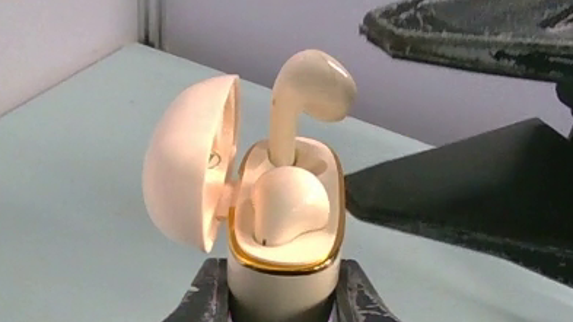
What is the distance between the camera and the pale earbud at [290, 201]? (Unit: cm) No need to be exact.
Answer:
Estimated at 12 cm.
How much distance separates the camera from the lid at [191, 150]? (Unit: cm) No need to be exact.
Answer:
Roughly 11 cm from the viewpoint.
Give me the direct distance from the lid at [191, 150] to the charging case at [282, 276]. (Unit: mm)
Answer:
Just about 28 mm.
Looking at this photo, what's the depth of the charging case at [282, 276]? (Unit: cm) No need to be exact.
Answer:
Around 12 cm.
